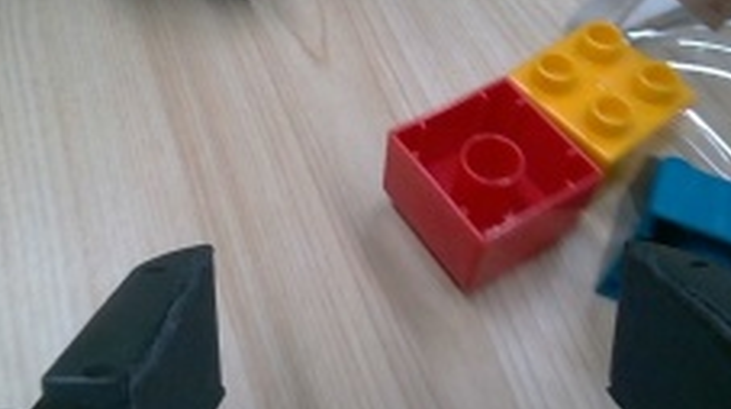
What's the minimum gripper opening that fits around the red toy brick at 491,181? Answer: 1.4 in
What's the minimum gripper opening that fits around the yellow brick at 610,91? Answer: 1.2 in
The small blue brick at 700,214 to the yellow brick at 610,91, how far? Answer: Straight line: 1.7 in.
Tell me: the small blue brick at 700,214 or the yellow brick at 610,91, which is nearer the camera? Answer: The small blue brick is closer.
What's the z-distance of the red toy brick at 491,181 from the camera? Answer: The camera is 5.4 in from the red toy brick at 491,181.
